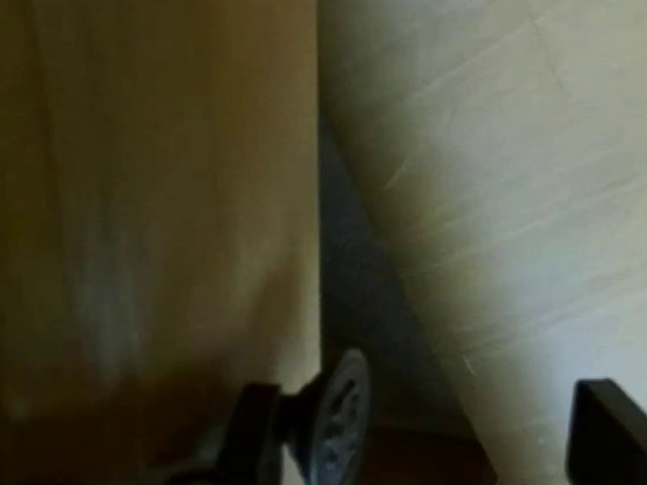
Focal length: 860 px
quick check: the spot at 626,312 or the spot at 120,347 closer to cam? Answer in a sentence.
Answer:
Measured from the camera, the closer of the spot at 626,312 and the spot at 120,347 is the spot at 120,347.
What's the z-distance of the spot at 535,115 from the camera? Give it in centimeters. No need to be exact. Answer in a sentence.
Answer:
Looking through the camera, the spot at 535,115 is about 38 centimetres away.
Depth of the spot at 14,248 from the viewer? Give it in centimeters. No need to be exact. Answer in a sentence.
Answer:
The spot at 14,248 lies at roughly 12 centimetres from the camera.
Find which of the spot at 89,475 and the spot at 403,402 lies farther from the camera. Answer in a sentence.
Answer:
Depth comparison of the spot at 89,475 and the spot at 403,402: the farther is the spot at 403,402.
